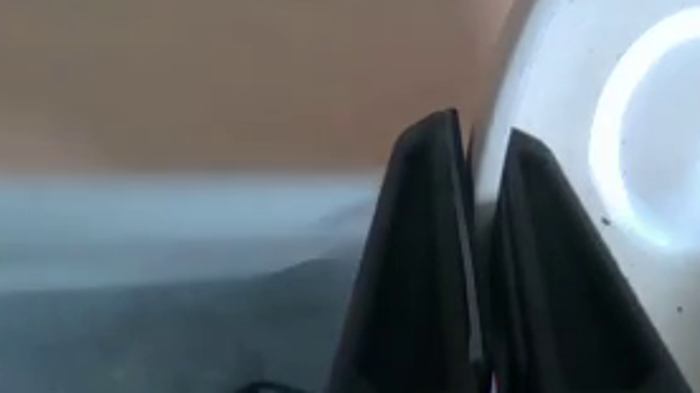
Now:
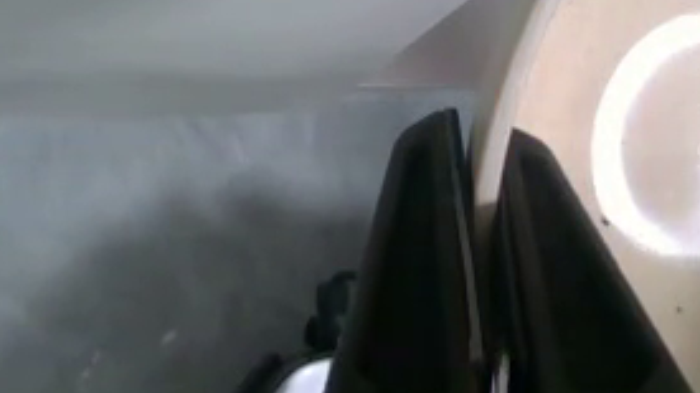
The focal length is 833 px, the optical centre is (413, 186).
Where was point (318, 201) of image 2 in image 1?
[253, 343]
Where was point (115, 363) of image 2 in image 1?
out of view
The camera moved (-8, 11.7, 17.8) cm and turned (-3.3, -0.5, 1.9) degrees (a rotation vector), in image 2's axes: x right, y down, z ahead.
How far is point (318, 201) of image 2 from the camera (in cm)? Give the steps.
Match in image 1: (253, 343)
Lens distortion: small
With the camera's turn undone = (253, 343) rotated by (3.3, 0.5, -1.9) degrees = (266, 299)
Parallax in y = 299 - 201 = 98 px
Pixels from centre = 299 - 186 = 113 px
Depth = (focal length * move down - pixels from centre * move ahead) / parallax = (833 * 11.7 - 113 * 17.8) / 98 = (9746.1 - 2011.4) / 98 = 7734.7 / 98 = 78.9 cm
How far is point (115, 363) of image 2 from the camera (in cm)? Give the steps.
Match in image 1: out of view, so can't triangulate
Estimated depth ≈ 71.5 cm
